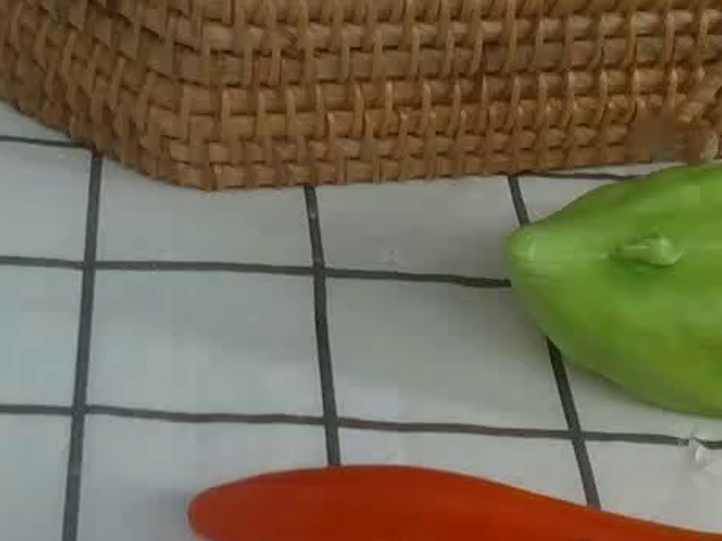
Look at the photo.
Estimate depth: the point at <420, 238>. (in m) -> 0.31 m.
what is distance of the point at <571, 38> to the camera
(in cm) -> 30 cm.
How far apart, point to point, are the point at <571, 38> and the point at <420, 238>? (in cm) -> 5 cm.
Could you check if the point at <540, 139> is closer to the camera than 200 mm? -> No.
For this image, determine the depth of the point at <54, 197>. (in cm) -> 30 cm.
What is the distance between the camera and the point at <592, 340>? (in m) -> 0.26 m.
